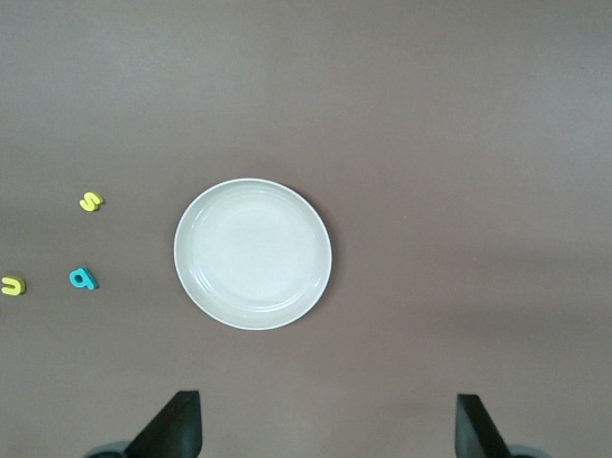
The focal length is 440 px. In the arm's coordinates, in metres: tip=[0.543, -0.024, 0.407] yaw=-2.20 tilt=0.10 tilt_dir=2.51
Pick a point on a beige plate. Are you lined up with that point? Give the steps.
Beige plate: pixel (254, 254)
Where the gripper would land: (349, 224)
Offset right in the picture ~ -0.125 m
Offset up in the picture ~ -0.038 m
Picture right, in the arm's axes = (cos(yaw), sin(yaw)) = (cos(-2.20), sin(-2.20)) = (-0.589, -0.808)
Picture up, in the arm's axes = (-sin(yaw), cos(yaw)) = (0.808, -0.589)
Move = offset right * picture right + offset up * picture up = -0.125 * (-0.589, -0.808) + (-0.038) * (0.808, -0.589) = (0.043, 0.123) m
Target = tip + move = (0.543, -0.024) + (0.043, 0.123) = (0.586, 0.099) m
Distance to move = sqrt(0.043**2 + 0.123**2) = 0.130 m
Lined up (within 0.02 m)? 0.130 >= 0.02, so no
